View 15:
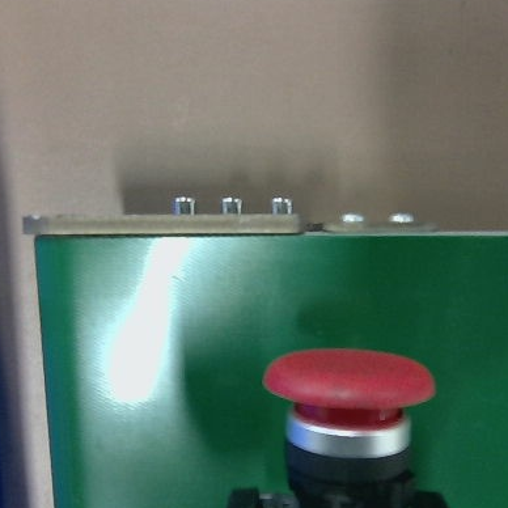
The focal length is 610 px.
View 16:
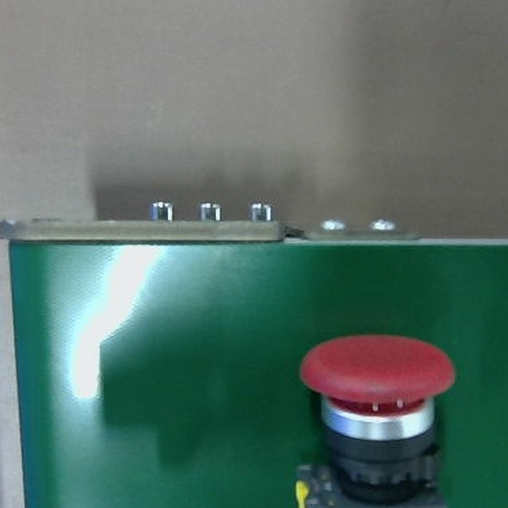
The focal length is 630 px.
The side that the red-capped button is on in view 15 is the right.
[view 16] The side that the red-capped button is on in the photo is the right.
